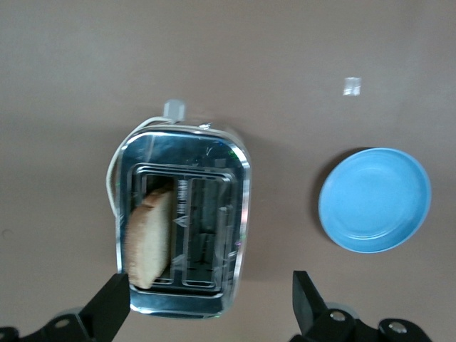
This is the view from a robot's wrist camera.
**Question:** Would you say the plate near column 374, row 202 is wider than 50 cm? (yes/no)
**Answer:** no

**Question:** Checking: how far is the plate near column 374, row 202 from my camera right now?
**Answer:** 50.6 cm

